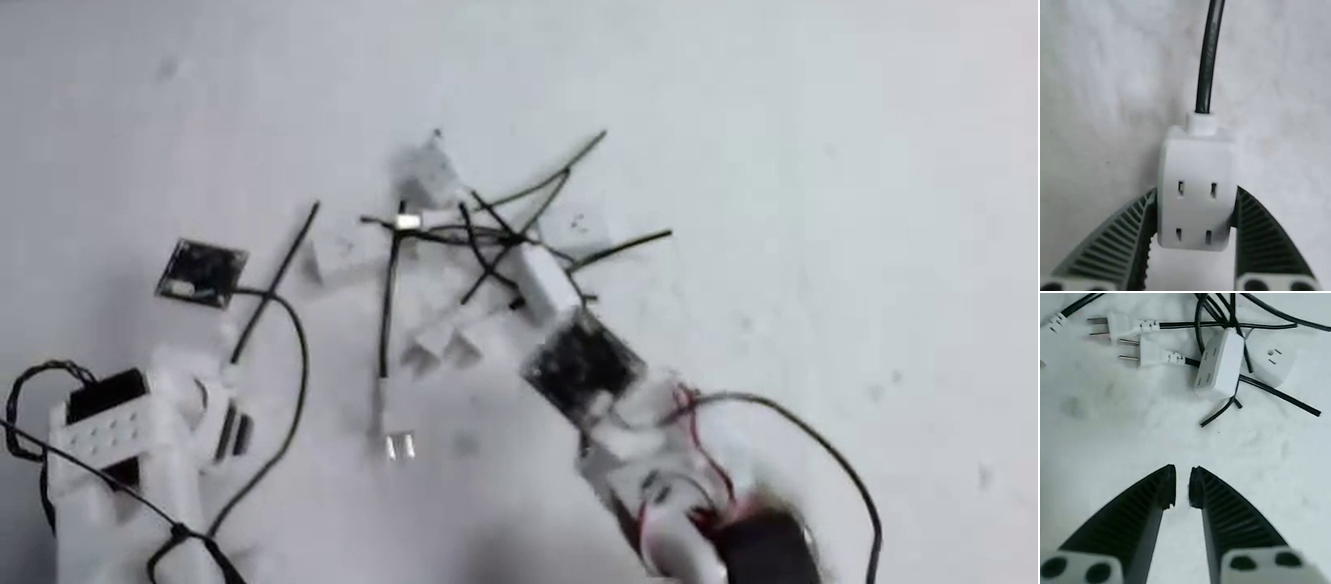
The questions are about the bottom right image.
(1) How far is the spot at (1110, 397) to the plug at (1145, 353)?
a: 4.6 centimetres
b: 6.7 centimetres
c: 9.7 centimetres
Solution: a: 4.6 centimetres
(2) How far is the spot at (1150, 456) to the spot at (1209, 358)?
a: 8.8 centimetres
b: 14.8 centimetres
Solution: a: 8.8 centimetres
(3) How far is the spot at (1214, 499) to the spot at (1327, 304)?
a: 28.1 centimetres
b: 43.1 centimetres
Solution: a: 28.1 centimetres
(4) How far is the spot at (1051, 426) to the spot at (1099, 513)?
a: 4.4 centimetres
b: 11.8 centimetres
c: 7.2 centimetres
Solution: b: 11.8 centimetres
